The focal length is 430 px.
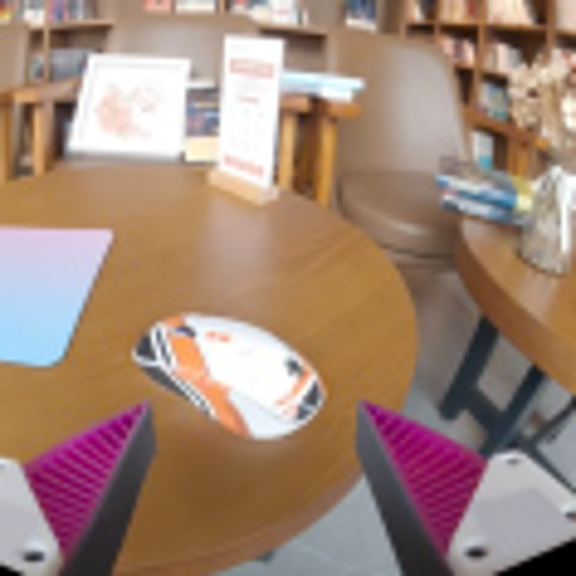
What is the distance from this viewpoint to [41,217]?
1.464 ft

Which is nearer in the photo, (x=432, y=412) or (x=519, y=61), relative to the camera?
(x=432, y=412)

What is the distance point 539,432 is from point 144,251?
84.9 cm

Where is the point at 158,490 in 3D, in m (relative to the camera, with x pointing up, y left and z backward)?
(-0.111, 0.067, -0.205)

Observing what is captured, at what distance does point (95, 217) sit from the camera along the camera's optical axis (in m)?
0.463

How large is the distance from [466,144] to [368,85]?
361mm

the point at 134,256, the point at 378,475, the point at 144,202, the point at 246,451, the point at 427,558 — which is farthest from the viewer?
the point at 144,202

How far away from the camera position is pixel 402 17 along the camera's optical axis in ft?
5.614

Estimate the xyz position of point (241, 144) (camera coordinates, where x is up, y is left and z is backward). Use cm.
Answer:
(19.3, 6.1, -54.9)

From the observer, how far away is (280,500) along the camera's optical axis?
8.33 inches

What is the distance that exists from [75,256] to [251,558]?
31.6cm

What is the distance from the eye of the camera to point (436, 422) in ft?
3.273

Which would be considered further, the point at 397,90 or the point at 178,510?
the point at 397,90

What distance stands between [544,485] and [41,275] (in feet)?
1.291

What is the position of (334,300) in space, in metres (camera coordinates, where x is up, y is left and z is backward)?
(-0.011, -0.042, -0.383)

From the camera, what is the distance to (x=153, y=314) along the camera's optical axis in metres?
0.330

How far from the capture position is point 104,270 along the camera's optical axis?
1.223 feet

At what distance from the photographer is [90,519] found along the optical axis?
0.082 meters

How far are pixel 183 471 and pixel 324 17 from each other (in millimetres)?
2234

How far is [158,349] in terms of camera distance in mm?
265

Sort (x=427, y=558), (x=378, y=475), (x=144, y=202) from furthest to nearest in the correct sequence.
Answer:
(x=144, y=202), (x=378, y=475), (x=427, y=558)

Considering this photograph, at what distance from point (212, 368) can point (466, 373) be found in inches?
29.00

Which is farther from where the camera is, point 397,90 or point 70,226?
point 397,90
